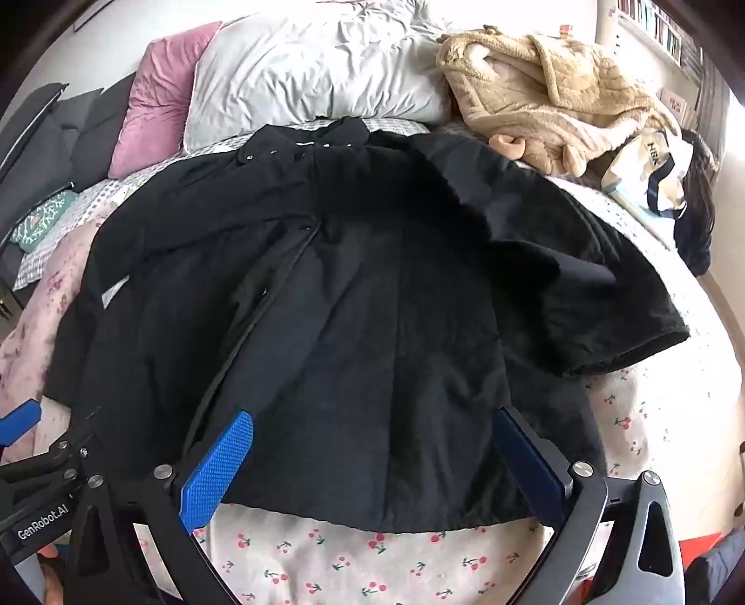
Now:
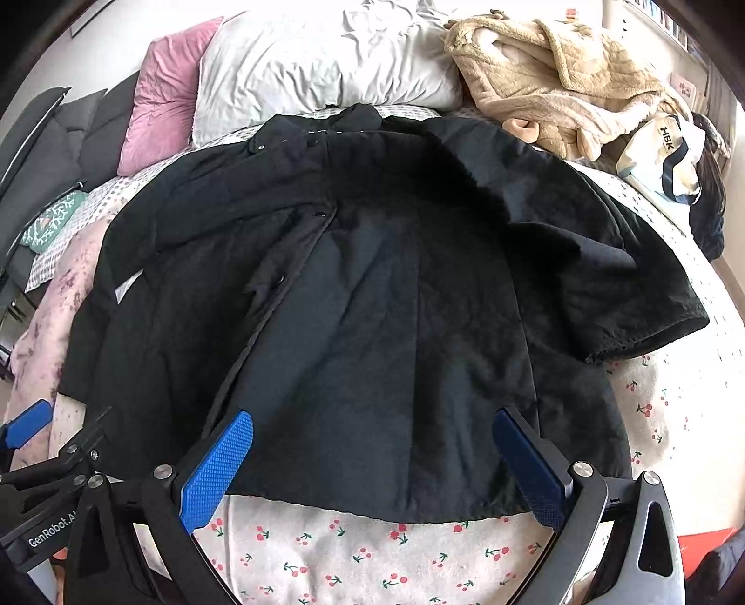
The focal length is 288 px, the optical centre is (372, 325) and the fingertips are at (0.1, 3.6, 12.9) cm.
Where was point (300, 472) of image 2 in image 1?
[280, 481]
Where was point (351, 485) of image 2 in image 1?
[330, 495]
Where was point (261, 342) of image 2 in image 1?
[243, 354]
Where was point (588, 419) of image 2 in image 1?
[565, 433]
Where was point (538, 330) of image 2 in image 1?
[516, 346]
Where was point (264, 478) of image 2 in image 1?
[247, 486]
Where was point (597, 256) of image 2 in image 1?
[577, 273]
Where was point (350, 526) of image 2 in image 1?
[329, 535]
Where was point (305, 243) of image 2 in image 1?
[289, 256]
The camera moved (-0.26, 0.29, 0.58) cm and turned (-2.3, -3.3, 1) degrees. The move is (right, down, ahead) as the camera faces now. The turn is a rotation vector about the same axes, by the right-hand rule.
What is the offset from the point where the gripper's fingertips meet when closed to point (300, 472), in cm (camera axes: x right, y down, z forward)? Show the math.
Match in image 1: (280, 481)
Lens distortion: too large to triangulate
Depth ~ 15.2 cm
Right of the camera ~ -4.3 cm
Down from the camera ~ 8.8 cm
From the fingertips = (right, down, depth) - fingertips = (-4.3, 8.8, 15.2) - (0.1, 3.6, 12.9) = (-4.4, 5.2, 2.3) cm
Between the fingers? no
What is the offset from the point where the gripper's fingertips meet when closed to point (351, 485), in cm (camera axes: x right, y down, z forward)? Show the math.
Match in image 1: (330, 495)
Lens distortion: too large to triangulate
Depth ~ 15.1 cm
Right of the camera ~ -1.2 cm
Down from the camera ~ 9.5 cm
From the fingertips = (right, down, depth) - fingertips = (-1.2, 9.5, 15.1) - (0.1, 3.6, 12.9) = (-1.3, 5.9, 2.2) cm
Between the fingers? no
